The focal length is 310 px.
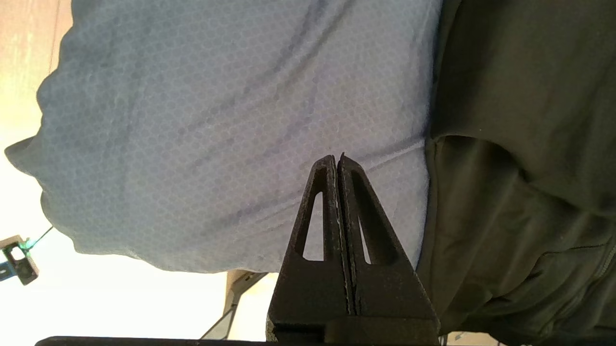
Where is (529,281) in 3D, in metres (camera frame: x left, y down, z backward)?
(-0.251, 0.120, -0.351)

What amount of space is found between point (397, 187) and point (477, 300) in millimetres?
188

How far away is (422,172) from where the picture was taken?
0.30 metres

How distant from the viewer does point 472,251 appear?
1.043 ft

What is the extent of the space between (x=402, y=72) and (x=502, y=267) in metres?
0.24

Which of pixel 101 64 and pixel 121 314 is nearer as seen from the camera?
pixel 101 64

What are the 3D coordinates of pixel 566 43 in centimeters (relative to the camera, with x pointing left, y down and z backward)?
(-23.6, -12.2, -28.3)

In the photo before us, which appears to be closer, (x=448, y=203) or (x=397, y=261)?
(x=397, y=261)

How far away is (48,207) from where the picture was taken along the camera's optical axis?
0.27 meters

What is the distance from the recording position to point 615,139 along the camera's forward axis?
0.32 metres

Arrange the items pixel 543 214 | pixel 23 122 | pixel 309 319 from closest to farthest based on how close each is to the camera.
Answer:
1. pixel 309 319
2. pixel 543 214
3. pixel 23 122

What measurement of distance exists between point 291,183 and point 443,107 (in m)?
0.15

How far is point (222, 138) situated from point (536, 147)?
285mm

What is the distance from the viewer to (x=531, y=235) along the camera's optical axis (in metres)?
0.33

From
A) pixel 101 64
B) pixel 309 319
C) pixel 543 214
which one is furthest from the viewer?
pixel 543 214

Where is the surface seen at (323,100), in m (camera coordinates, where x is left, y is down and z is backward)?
(-0.013, -0.064, -0.262)

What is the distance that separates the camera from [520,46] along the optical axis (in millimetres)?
265

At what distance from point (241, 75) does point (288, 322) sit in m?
0.21

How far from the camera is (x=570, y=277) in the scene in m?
0.36

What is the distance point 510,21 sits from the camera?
10.23 inches

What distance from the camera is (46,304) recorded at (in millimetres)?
824

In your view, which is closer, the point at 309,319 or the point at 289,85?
the point at 309,319

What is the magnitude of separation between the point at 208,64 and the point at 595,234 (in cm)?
43.5
